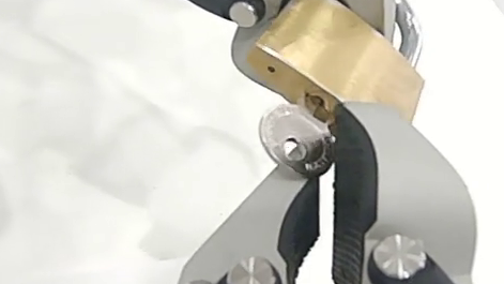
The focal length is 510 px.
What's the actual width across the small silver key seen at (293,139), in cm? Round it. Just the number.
2
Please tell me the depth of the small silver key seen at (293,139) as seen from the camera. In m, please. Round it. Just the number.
0.11
